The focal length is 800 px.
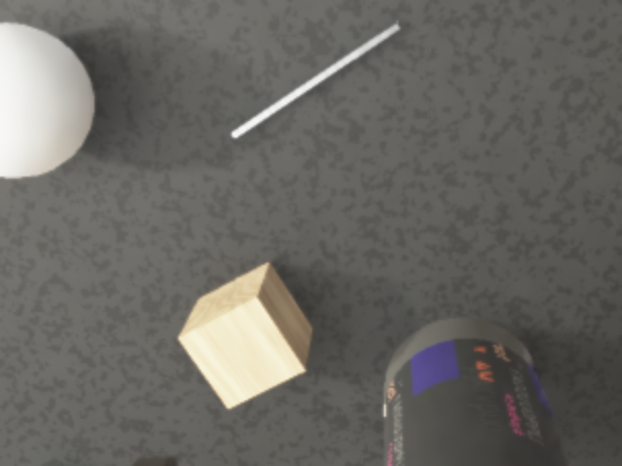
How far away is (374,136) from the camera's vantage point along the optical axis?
0.803 ft

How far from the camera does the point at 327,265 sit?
0.261 metres

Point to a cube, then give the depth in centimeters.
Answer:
(247, 335), 24.1 centimeters

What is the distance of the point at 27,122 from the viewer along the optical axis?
0.211 meters

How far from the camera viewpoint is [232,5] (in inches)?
9.25

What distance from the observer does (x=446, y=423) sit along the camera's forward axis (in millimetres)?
209

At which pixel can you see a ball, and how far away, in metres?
(11, 99), 0.208 metres

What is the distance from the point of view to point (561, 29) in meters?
0.229

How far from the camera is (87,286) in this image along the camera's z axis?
27.1 cm
